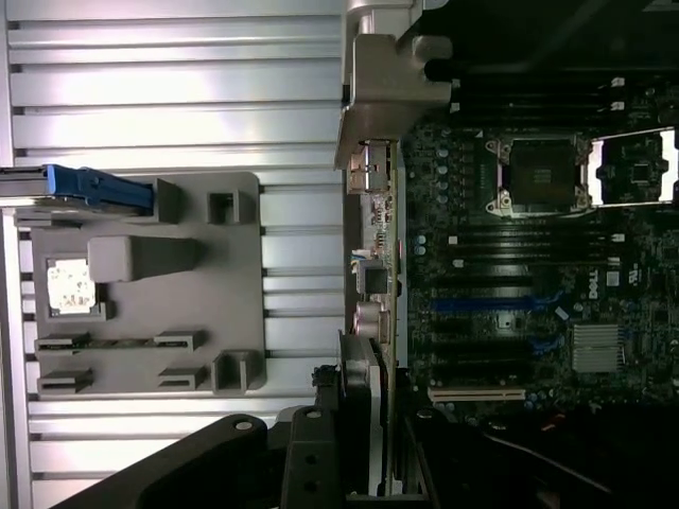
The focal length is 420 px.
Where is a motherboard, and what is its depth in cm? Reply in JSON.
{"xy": [543, 291], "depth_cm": 38.1}
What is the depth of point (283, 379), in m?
0.408
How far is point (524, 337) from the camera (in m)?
0.384
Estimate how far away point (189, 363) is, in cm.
39.9
